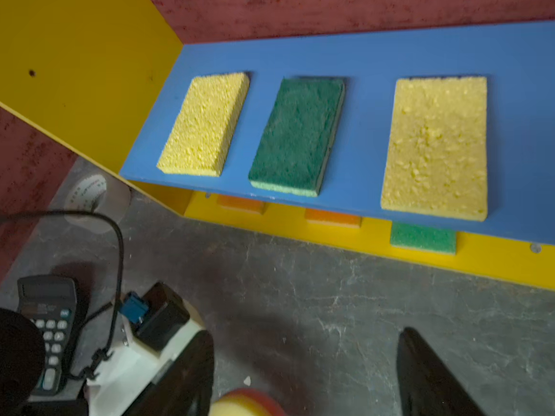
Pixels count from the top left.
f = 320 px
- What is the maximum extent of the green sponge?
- Approx. 11.9 cm
